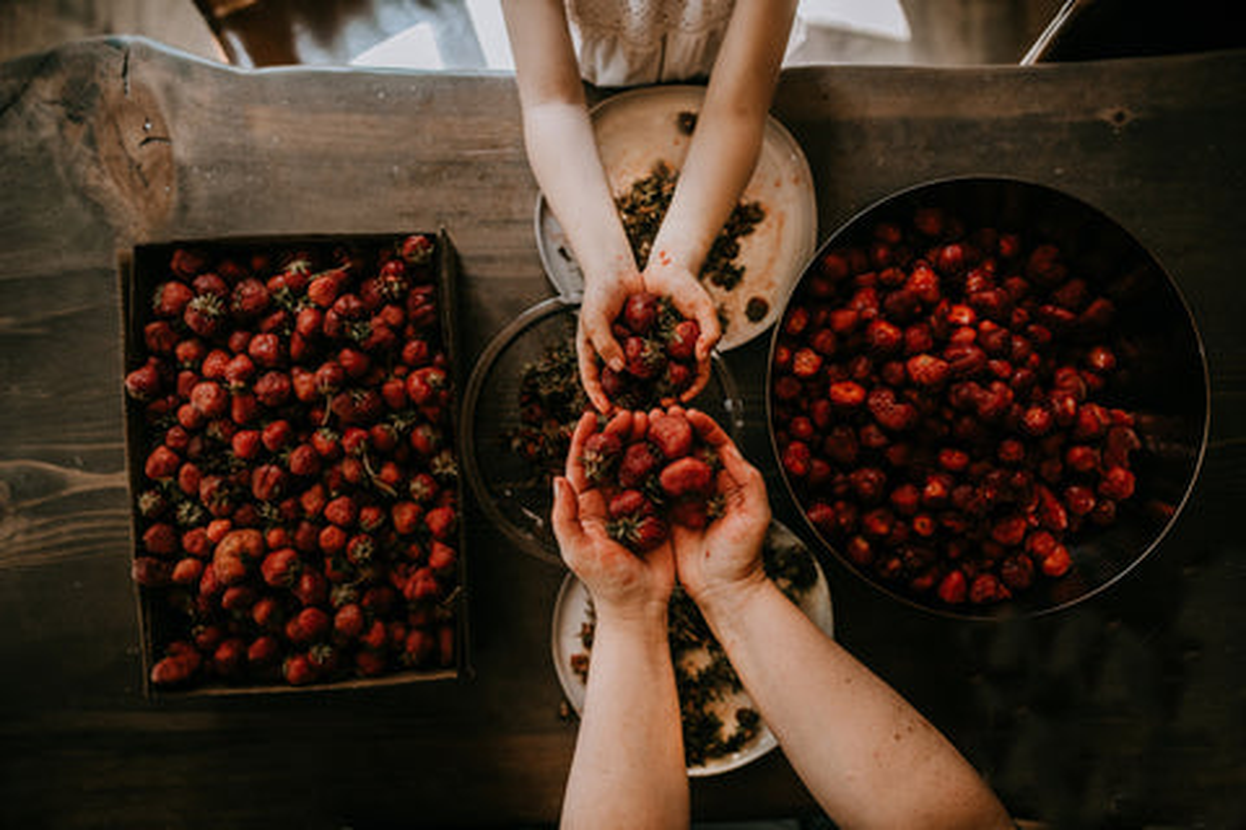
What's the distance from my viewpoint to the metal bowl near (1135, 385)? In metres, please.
0.593

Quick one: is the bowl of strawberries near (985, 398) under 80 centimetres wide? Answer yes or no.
Yes.

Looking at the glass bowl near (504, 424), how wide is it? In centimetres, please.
24.0

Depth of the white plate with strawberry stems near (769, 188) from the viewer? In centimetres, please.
66.2

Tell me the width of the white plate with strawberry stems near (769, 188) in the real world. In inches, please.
9.2

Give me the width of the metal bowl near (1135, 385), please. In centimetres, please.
34.2

